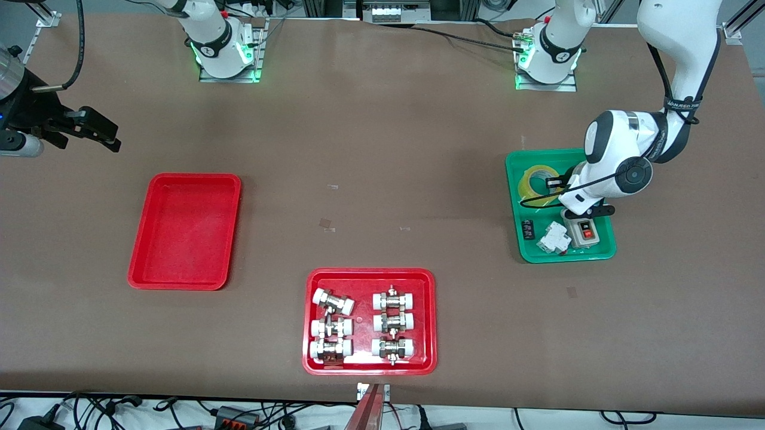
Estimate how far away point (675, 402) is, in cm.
96.0
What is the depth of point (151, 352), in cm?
99.7
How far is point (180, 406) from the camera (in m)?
0.964
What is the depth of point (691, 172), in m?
1.160
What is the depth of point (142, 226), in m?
1.091
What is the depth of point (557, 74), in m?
1.231
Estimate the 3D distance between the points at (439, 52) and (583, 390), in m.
1.071
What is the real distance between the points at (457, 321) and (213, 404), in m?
0.648
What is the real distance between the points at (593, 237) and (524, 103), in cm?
46.9
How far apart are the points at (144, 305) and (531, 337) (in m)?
1.018
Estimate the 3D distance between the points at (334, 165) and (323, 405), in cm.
65.2
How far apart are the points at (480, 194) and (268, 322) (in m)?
0.686
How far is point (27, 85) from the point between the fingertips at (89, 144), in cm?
16.1
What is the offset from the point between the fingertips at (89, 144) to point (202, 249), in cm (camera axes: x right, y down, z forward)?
0.1, 21.8, 41.6
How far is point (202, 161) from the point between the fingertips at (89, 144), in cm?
50.9
